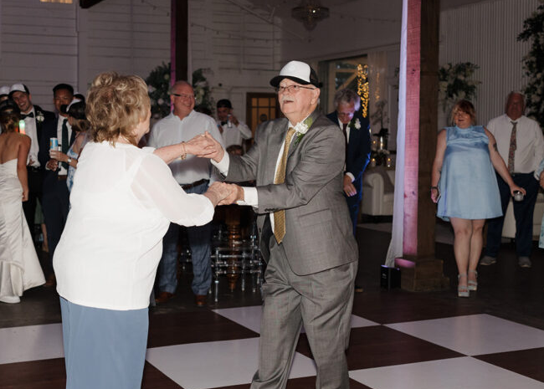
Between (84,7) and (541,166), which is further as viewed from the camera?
(84,7)

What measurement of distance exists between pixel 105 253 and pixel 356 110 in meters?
4.05

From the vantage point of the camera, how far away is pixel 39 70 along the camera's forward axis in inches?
628

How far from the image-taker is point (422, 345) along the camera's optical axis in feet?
15.7

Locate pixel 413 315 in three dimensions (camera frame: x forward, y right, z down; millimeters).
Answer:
(5588, 969, 831)

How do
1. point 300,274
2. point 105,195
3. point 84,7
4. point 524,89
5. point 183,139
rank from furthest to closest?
1. point 84,7
2. point 524,89
3. point 183,139
4. point 300,274
5. point 105,195

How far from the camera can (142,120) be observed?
254 cm

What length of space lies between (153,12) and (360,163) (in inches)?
469

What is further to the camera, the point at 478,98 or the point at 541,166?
the point at 478,98

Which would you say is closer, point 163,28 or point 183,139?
point 183,139

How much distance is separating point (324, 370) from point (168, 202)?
121cm

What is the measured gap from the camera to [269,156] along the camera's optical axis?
3.37 m

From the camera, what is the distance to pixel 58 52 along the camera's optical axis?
16190 mm

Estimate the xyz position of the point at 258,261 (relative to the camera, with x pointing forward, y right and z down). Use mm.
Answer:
(6563, -112, 542)

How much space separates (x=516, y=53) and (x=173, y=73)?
20.9ft

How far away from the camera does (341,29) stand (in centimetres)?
1659

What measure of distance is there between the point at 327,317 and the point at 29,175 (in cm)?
467

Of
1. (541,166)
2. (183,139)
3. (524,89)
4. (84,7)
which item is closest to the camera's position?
(183,139)

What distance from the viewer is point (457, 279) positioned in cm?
704

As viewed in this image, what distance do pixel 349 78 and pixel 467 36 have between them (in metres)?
3.59

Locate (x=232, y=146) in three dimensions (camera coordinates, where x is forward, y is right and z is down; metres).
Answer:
(9.37, -0.46, -0.55)

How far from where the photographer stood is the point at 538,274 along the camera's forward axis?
739 centimetres

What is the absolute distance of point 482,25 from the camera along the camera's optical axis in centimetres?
1357
